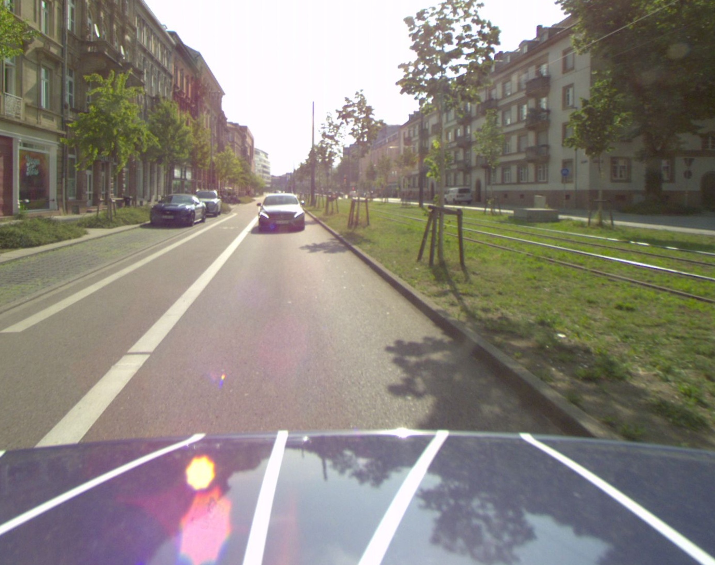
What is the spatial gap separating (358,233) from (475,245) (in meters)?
3.94

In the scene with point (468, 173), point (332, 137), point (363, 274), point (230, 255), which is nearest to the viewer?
point (363, 274)

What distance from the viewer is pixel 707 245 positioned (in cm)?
1548

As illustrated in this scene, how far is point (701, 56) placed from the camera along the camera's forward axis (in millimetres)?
27228

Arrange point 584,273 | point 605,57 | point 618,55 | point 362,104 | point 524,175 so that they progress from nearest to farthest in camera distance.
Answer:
point 584,273, point 362,104, point 618,55, point 605,57, point 524,175

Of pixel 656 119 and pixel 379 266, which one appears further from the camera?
pixel 656 119

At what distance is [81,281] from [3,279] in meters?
1.51

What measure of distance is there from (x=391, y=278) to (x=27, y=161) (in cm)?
1961

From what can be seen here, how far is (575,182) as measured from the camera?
138 ft

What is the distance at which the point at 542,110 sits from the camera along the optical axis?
46.4 m

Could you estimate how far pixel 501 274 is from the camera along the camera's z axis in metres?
9.49

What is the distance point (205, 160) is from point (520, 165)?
107ft

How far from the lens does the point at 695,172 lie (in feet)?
134

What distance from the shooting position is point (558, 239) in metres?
16.3

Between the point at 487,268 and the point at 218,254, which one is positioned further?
the point at 218,254

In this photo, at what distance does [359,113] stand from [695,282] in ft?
39.6

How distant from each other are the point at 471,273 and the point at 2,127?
19.0 m

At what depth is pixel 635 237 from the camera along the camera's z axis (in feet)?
55.8

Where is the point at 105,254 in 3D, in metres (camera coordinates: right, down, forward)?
(-6.67, -0.66, 11.59)

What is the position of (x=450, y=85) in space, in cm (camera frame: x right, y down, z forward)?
(167, -365, 863)

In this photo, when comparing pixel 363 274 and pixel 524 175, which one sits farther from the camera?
pixel 524 175

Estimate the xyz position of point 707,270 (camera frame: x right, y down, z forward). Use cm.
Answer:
(677, -37, 1075)

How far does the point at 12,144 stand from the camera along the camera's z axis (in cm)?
1752
